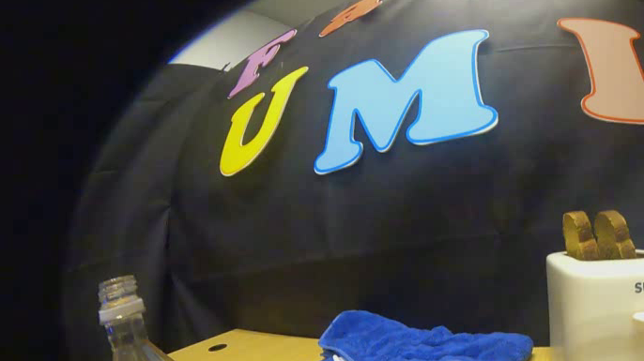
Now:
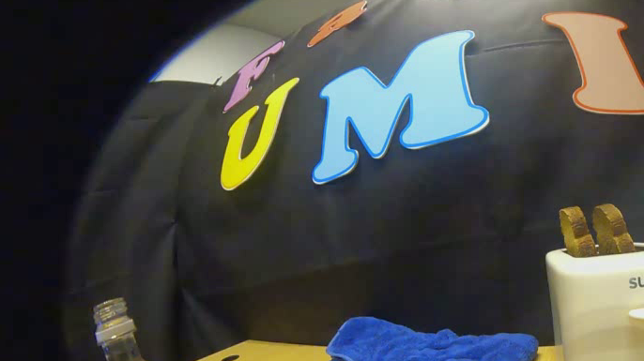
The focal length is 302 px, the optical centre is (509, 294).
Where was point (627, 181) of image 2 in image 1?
[628, 188]
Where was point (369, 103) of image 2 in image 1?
[377, 96]
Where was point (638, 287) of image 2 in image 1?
[643, 292]
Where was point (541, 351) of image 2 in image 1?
[535, 351]
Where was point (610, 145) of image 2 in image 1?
[614, 153]
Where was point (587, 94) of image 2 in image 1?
[594, 101]
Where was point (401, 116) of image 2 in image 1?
[409, 111]
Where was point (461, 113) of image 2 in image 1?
[469, 112]
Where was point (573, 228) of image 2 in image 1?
[577, 232]
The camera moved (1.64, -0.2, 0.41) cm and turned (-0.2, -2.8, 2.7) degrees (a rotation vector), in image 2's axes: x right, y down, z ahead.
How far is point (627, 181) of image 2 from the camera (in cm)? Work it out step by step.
Same point in image 1: (628, 188)
Lens distortion: too large to triangulate
Depth by eye ≈ 39.5 cm
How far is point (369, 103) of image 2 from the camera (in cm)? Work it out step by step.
Same point in image 1: (377, 96)
Lens distortion: too large to triangulate
Depth by eye ≈ 38.9 cm
